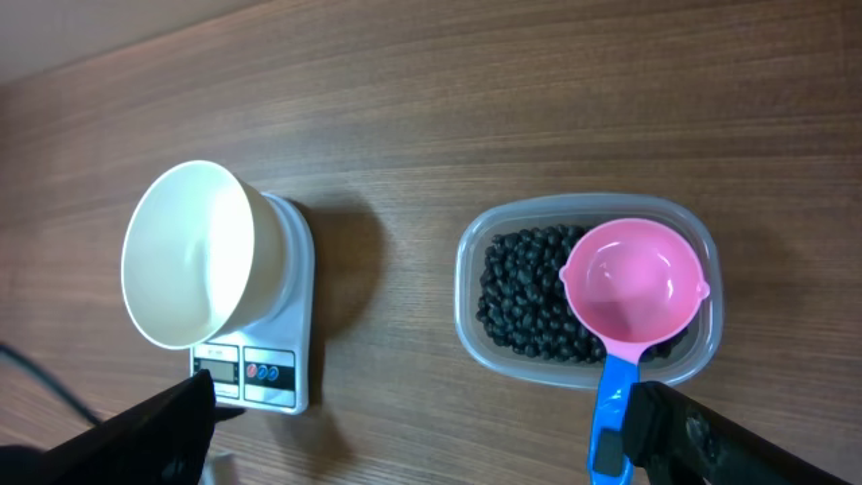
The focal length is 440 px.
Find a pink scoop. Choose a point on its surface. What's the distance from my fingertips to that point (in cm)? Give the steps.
Where the fingertips would meet: at (425, 402), depth: about 9.5 cm
Pink scoop: at (633, 271), depth: about 26.4 cm
Ahead = object depth - fingertip depth = 26.4 - 9.5 = 16.9 cm
Right of the fingertips: about 12.6 cm
Down from the fingertips: about -1.7 cm
Straight-line distance = sqrt(ahead^2 + right^2 + down^2) = sqrt(16.9^2 + 12.6^2 + (-1.7)^2) = 21.1 cm
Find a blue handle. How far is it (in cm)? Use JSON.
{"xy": [621, 376], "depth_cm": 25.0}
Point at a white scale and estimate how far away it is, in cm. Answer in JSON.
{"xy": [252, 359], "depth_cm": 43.7}
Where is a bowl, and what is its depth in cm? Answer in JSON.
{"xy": [585, 209], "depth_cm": 28.2}
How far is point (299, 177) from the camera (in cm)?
47.4
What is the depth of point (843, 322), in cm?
27.7
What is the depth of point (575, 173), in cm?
35.7
